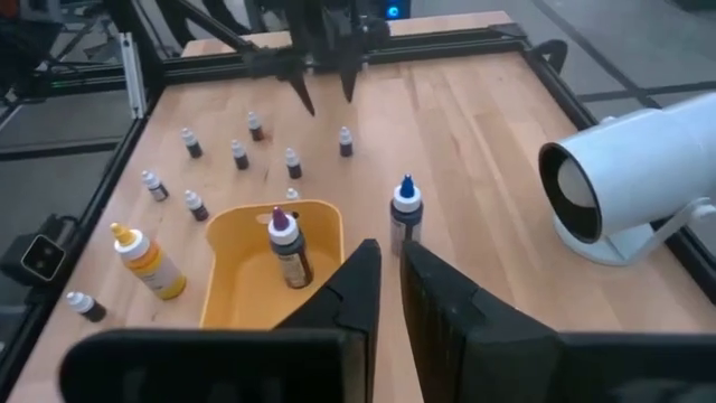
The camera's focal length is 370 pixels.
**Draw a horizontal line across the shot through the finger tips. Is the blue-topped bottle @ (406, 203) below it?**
no

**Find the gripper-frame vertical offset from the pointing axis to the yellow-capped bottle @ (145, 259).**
0.126 metres down

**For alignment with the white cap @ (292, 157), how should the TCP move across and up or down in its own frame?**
0.102 metres left and 0.069 metres down

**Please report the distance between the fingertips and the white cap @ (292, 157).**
0.426 metres

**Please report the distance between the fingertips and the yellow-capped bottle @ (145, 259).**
0.337 metres

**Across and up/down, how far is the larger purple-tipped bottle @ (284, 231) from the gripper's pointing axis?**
0.080 metres left and 0.094 metres down

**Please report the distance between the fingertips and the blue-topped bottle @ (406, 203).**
0.259 metres

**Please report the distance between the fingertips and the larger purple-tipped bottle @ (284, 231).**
0.252 metres

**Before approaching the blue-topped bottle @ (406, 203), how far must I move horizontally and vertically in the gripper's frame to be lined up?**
0.039 metres right and 0.075 metres down

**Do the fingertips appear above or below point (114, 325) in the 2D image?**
above

